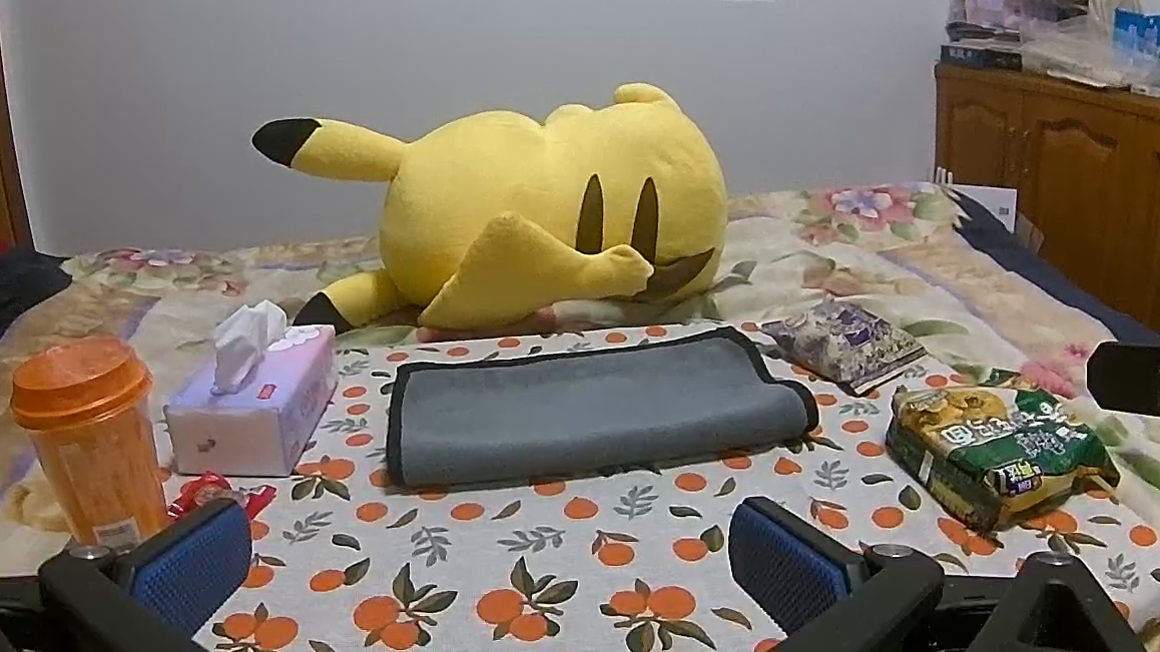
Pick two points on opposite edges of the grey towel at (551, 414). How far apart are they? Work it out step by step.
Actual size ≈ 31.0 cm
Opposite edges: (387, 433), (804, 386)
Apparent size = √((804 - 387)² + (433 - 386)²) = 420 px
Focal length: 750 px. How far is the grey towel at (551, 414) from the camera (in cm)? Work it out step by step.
Distance = focal length × actual size / apparent size = 750 × 31.0 / 420 = 55.4 cm
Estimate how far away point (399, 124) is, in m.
1.832
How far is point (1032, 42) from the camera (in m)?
1.352
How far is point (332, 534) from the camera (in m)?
0.448
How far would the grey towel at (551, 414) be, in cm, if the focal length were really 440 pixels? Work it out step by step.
Distance = focal length × actual size / apparent size = 440 × 31.0 / 420 = 32.5 cm
